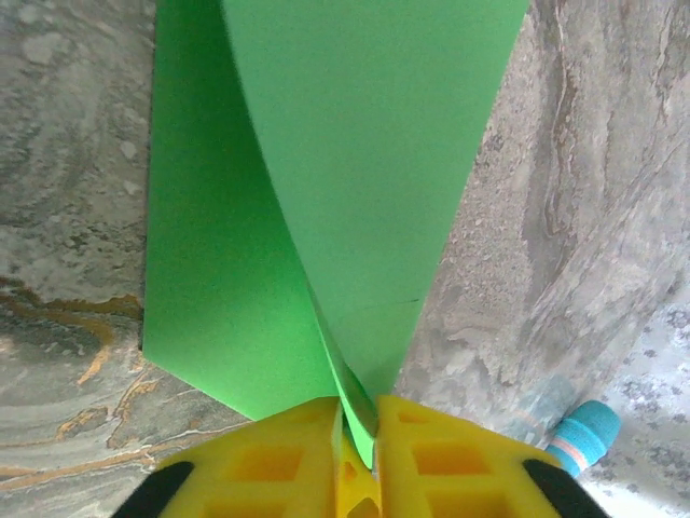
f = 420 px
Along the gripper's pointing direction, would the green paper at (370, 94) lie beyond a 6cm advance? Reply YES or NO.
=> NO
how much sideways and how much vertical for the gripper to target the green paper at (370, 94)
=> Right 0.3cm, then up 6.4cm
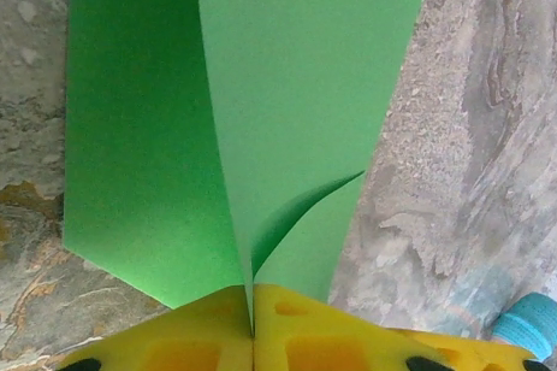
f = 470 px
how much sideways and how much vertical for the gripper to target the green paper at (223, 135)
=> Left 0.6cm, then up 3.0cm
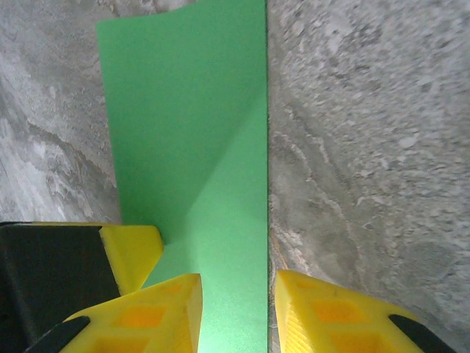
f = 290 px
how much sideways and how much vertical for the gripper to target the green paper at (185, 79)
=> Left 2.2cm, then up 5.7cm
